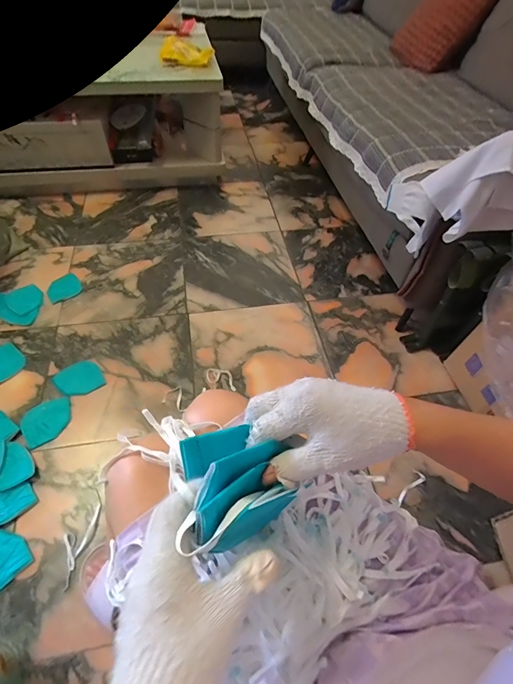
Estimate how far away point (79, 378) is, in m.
0.977
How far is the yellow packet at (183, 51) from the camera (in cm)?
132.2
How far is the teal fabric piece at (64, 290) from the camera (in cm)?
119.0
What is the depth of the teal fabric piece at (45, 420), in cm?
90.9
